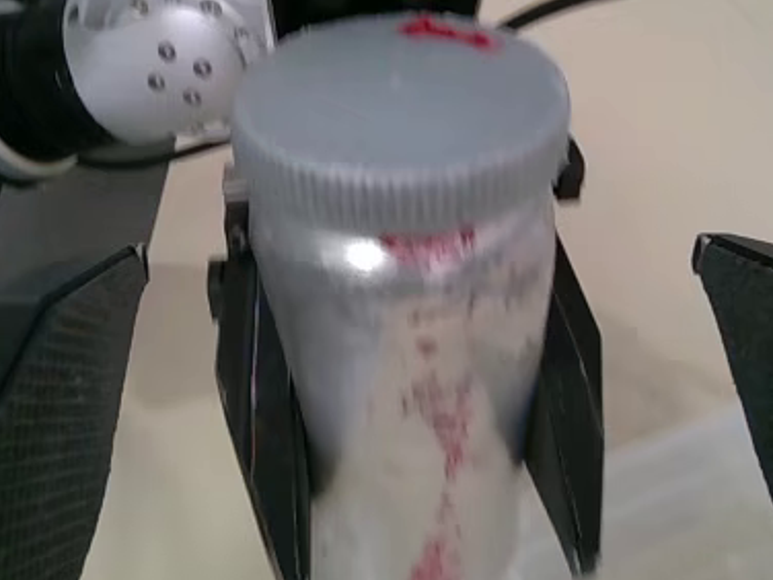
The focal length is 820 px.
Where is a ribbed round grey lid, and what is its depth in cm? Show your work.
Location: (377, 155)
Edge pixels: (233, 123), (568, 123)
Size in the image = 568 − 233 = 335 px
Actual size ≈ 4.1 cm
Depth = focal length × actual size / size in the image = 820 × 4.1 / 335 = 10.0 cm
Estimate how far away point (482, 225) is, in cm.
9.5
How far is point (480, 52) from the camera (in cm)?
11.7
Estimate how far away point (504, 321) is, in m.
0.11
